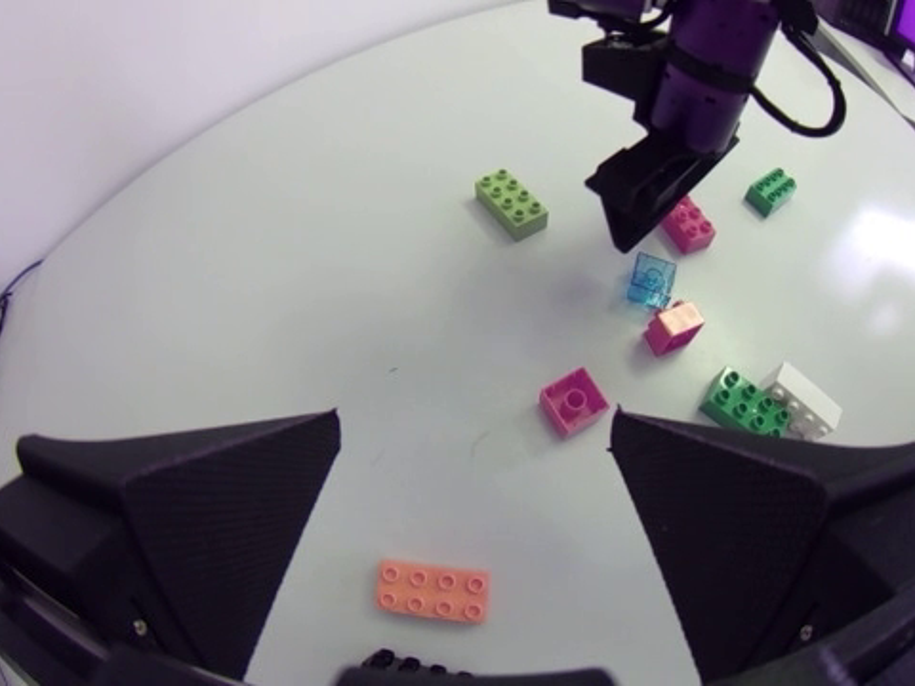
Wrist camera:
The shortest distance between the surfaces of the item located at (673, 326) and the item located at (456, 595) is 0.18 m.
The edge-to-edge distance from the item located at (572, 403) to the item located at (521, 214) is 0.12 m.
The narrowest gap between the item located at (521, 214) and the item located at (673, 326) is 0.12 m.
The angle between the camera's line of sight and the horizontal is 63 deg.
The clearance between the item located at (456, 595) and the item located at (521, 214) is 0.24 m.
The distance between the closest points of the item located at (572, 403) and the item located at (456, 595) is 0.09 m.
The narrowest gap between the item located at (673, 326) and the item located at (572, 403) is 0.05 m.
